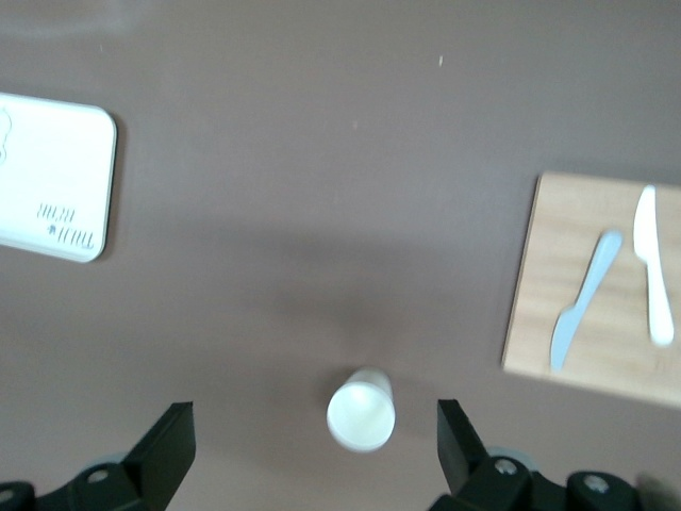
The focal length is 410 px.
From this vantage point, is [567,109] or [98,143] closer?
[567,109]

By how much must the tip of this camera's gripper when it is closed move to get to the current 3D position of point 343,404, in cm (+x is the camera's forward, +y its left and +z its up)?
(31.2, -1.1, -11.0)

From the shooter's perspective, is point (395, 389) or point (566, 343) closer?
point (566, 343)

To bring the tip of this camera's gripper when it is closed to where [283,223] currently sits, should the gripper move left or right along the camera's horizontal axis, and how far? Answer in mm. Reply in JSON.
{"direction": "left", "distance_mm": 68}

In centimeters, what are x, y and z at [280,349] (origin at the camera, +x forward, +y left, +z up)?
(56.3, 8.6, -12.7)

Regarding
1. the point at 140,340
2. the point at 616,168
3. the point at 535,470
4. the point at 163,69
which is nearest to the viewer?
the point at 616,168

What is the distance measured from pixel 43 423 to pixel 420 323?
61.5 centimetres

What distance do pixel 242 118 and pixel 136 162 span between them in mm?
170

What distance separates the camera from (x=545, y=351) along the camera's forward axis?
0.490 m

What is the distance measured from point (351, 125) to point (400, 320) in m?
0.258

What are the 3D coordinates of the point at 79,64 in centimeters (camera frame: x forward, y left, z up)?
(58.9, 38.1, 27.9)

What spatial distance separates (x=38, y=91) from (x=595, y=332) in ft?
2.716

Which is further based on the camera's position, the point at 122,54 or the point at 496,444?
the point at 122,54

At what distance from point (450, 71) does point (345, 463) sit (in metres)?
0.525

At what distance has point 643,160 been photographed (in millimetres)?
465

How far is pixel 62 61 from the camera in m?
0.594

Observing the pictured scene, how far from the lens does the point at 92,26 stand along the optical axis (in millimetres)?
581

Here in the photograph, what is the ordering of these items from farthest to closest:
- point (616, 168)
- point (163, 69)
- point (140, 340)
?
point (140, 340)
point (163, 69)
point (616, 168)

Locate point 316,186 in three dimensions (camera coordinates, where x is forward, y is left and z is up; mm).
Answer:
(538, 35, 92)

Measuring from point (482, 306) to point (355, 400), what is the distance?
193mm

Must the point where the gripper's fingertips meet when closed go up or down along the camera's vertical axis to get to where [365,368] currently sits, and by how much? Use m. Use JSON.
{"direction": "down", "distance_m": 0.088}

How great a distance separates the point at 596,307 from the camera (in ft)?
1.562

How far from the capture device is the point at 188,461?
0.468 ft

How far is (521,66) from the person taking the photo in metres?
0.481

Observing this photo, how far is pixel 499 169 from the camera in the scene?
494mm

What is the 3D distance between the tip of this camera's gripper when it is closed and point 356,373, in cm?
38.6

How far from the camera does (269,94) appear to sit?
54.0cm
